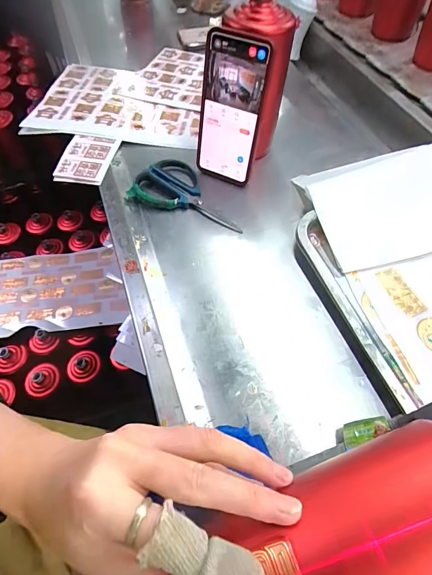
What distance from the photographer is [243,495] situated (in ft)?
0.576

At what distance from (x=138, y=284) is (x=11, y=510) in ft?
0.744

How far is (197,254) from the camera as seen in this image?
42.0 centimetres

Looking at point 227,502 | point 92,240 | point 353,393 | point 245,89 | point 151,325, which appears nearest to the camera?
point 227,502

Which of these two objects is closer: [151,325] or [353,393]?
[353,393]

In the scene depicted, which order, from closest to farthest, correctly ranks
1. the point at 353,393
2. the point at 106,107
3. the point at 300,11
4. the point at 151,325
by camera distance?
1. the point at 353,393
2. the point at 151,325
3. the point at 106,107
4. the point at 300,11

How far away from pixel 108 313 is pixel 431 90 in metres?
0.773

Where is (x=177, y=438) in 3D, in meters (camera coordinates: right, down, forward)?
(-0.022, 0.087, 0.200)

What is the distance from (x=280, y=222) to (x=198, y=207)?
11.0 centimetres

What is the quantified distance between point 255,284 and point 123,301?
51.9 centimetres

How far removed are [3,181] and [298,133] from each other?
35.25 inches

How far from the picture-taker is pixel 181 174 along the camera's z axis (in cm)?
48.0

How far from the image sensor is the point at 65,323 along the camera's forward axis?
0.822 meters

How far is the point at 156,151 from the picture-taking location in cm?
53.3

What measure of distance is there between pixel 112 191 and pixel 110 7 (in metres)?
0.783

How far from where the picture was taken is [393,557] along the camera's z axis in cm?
16.8

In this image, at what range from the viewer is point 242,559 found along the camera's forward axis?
0.537ft

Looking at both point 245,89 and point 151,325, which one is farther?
point 245,89

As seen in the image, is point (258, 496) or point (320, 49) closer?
point (258, 496)

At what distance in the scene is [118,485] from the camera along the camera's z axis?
0.171m

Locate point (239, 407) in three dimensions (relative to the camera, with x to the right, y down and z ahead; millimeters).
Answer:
(22, 111, 323)

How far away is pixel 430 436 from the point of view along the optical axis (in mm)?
196

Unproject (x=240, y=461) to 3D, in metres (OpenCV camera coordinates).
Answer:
(0.014, 0.099, 0.198)
